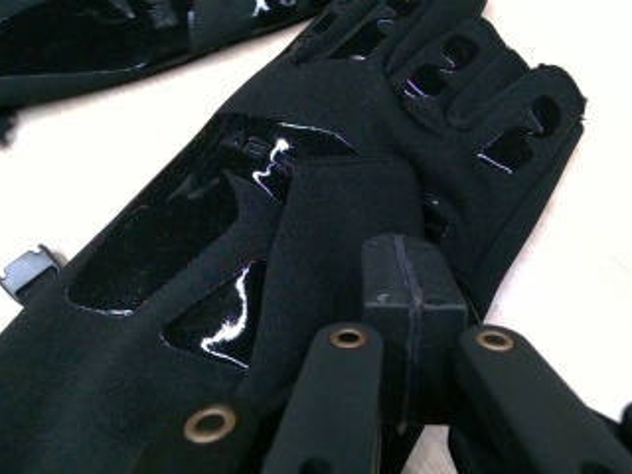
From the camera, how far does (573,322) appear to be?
0.110 metres

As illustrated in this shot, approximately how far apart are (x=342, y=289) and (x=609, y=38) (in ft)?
0.466

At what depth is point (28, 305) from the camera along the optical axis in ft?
0.326

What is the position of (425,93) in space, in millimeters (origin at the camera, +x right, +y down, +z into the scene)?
(34, -45, 131)

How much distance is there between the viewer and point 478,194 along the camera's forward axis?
0.363 feet

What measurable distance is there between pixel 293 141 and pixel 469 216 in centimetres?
5.2

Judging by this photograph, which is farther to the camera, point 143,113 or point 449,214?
point 143,113

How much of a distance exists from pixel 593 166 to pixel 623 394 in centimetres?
6.8

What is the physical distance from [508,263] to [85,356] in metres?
0.098

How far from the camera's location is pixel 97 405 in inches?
3.50

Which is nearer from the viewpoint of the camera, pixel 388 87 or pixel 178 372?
pixel 178 372

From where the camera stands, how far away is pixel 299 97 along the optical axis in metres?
0.128

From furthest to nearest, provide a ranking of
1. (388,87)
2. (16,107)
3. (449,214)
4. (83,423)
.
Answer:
(16,107) > (388,87) > (449,214) > (83,423)

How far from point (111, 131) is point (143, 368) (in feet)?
0.291

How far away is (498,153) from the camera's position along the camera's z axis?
0.117 meters

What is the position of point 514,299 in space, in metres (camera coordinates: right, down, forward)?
(0.054, 0.017, 0.111)

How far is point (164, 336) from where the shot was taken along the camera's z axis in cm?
9.4

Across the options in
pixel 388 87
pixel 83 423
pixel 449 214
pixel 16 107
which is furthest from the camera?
pixel 16 107

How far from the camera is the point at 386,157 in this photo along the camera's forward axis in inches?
4.65

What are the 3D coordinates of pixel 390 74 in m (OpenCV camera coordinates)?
(0.024, -0.052, 0.135)

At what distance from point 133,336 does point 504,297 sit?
90mm

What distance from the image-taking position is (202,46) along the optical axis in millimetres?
155

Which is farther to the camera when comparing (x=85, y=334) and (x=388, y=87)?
(x=388, y=87)
